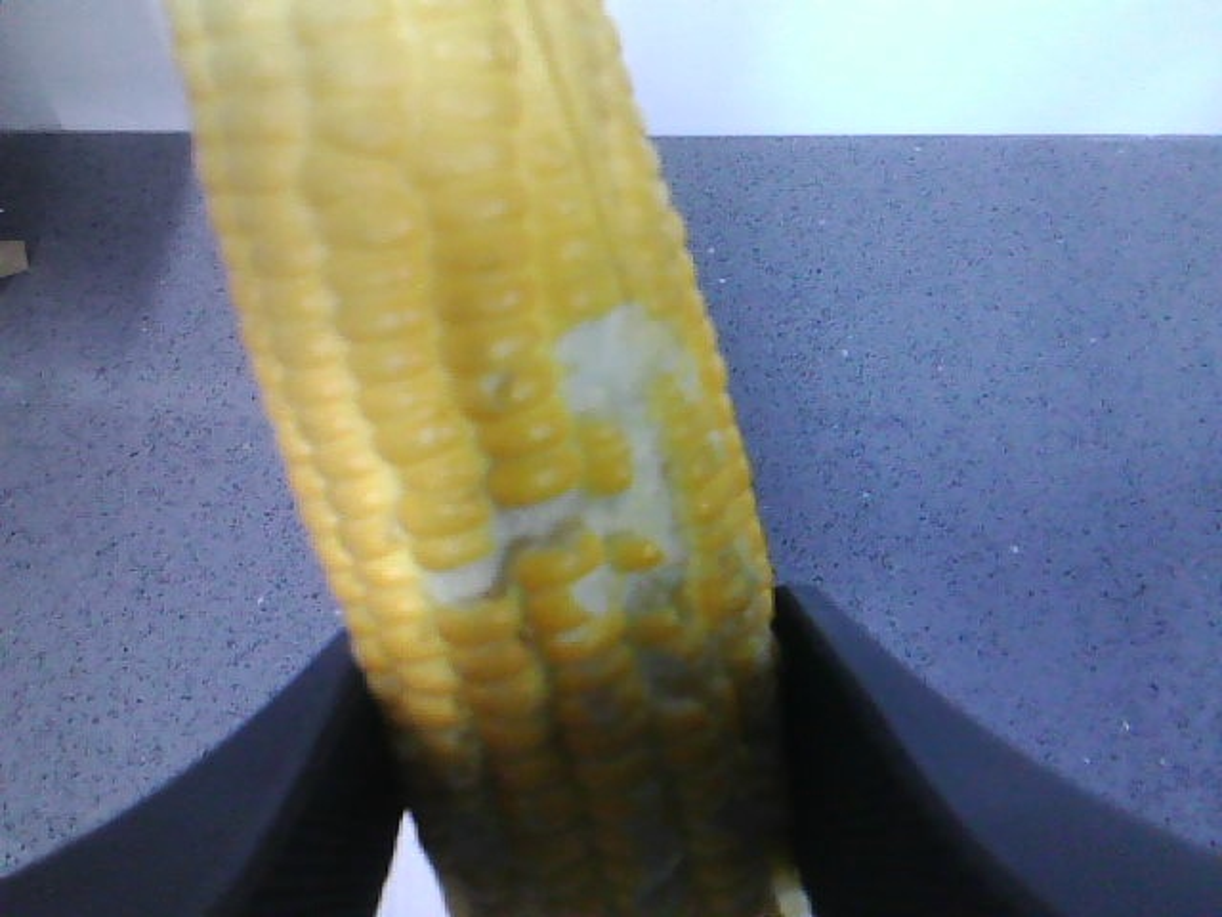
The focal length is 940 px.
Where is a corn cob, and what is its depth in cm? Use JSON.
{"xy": [482, 344], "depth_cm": 8.3}
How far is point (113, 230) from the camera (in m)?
0.586
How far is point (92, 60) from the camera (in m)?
0.580
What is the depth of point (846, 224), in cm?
54.2
